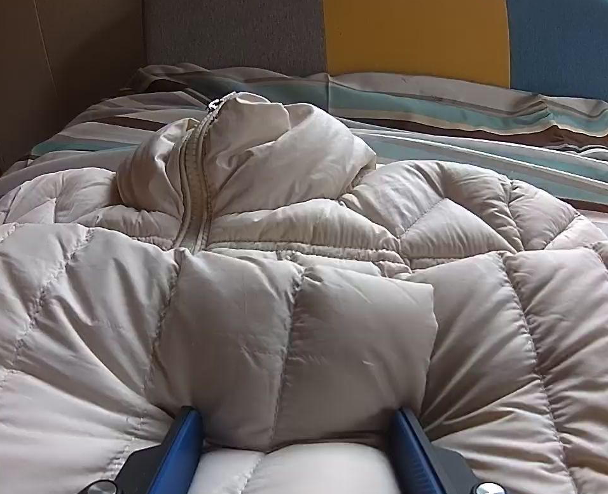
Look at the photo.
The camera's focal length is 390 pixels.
Q1. How far is the zipper located at (x=195, y=170) from me, looking through this camera, in m? Return JSON.
A1. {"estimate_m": 0.190}

Q2. How far is pixel (x=586, y=284) from me, looking through this camera, in m? Return JSON.
A2. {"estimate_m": 0.110}

Q3. How far is pixel (x=147, y=162) from me, looking through this camera, in m? Return JSON.
A3. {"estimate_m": 0.199}

Q4. How far is the folded jacket sleeve located at (x=294, y=342) from me, looking through this camera, in m? Return JSON.
A4. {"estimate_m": 0.106}

Q5. How far is pixel (x=335, y=356) from me, looking through this camera, in m? Return JSON.
A5. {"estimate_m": 0.103}

